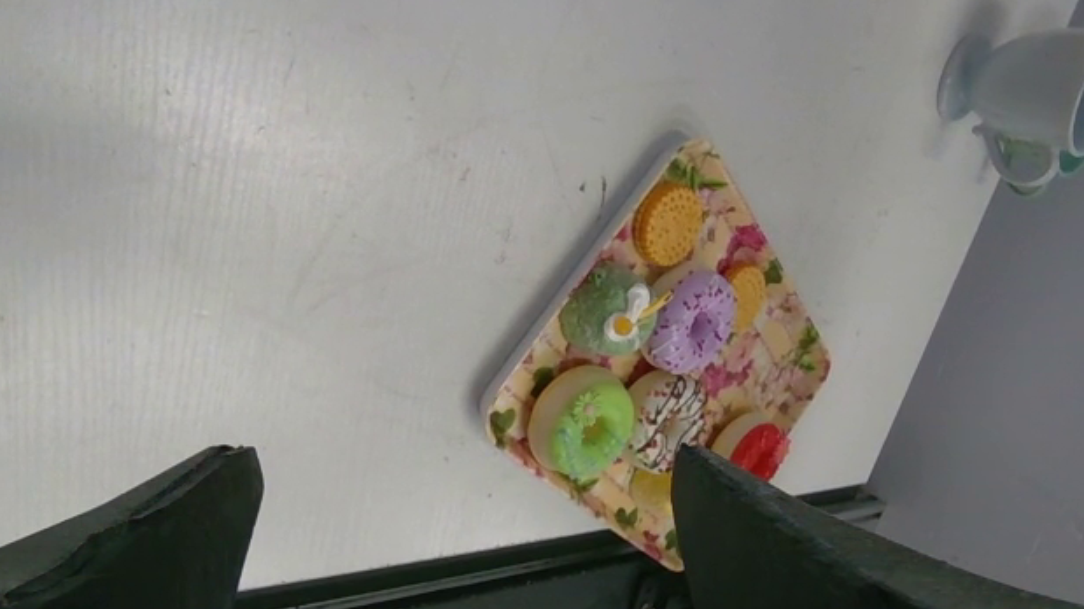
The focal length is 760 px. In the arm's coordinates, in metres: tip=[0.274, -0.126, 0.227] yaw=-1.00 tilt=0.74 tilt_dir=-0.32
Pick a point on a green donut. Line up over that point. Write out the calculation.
Green donut: pixel (598, 298)
Spot straight below the gripper: (166, 232)
Offset right in the image ≈ 0.217 m
Offset up in the image ≈ -0.065 m
Image right, in the arm's axes = (cos(yaw), sin(yaw)) = (cos(-1.00), sin(-1.00)) = (0.540, -0.841)
Image up, in the arm's axes = (-sin(yaw), cos(yaw)) = (0.841, 0.540)
Move = offset right × image right + offset up × image up = 0.217 × (0.540, -0.841) + (-0.065) × (0.841, 0.540) = (0.063, -0.218) m
New position = tip + move = (0.274, -0.126) + (0.063, -0.218) = (0.337, -0.344) m
Distance to move = √(0.063² + (-0.218)²) = 0.227 m
Lined up before moving (within 0.02 m)? 0.227 ≥ 0.02, so no
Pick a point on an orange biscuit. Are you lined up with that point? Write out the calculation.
Orange biscuit: pixel (671, 214)
Spot straight below the gripper: (166, 232)
Offset right in the image ≈ 0.277 m
Offset up in the image ≈ -0.027 m (measured parallel to the ground, though from here the point appears above the landing spot)
Image right, in the arm's axes = (cos(yaw), sin(yaw)) = (cos(-1.00), sin(-1.00)) = (0.540, -0.841)
Image up, in the arm's axes = (-sin(yaw), cos(yaw)) = (0.841, 0.540)
Move = offset right × image right + offset up × image up = 0.277 × (0.540, -0.841) + (-0.027) × (0.841, 0.540) = (0.127, -0.248) m
New position = tip + move = (0.274, -0.126) + (0.127, -0.248) = (0.401, -0.374) m
Distance to move = √(0.127² + (-0.248)²) = 0.279 m
Lined up (within 0.02 m)? 0.279 ≥ 0.02, so no
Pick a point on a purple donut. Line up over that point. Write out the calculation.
Purple donut: pixel (696, 319)
Spot straight below the gripper: (166, 232)
Offset right in the image ≈ 0.287 m
Offset up in the image ≈ -0.088 m
Image right, in the arm's axes = (cos(yaw), sin(yaw)) = (cos(-1.00), sin(-1.00)) = (0.540, -0.841)
Image up, in the arm's axes = (-sin(yaw), cos(yaw)) = (0.841, 0.540)
Move = offset right × image right + offset up × image up = 0.287 × (0.540, -0.841) + (-0.088) × (0.841, 0.540) = (0.081, -0.289) m
New position = tip + move = (0.274, -0.126) + (0.081, -0.289) = (0.355, -0.415) m
Distance to move = √(0.081² + (-0.289)²) = 0.300 m
Lined up before moving (within 0.02 m)? 0.300 ≥ 0.02, so no
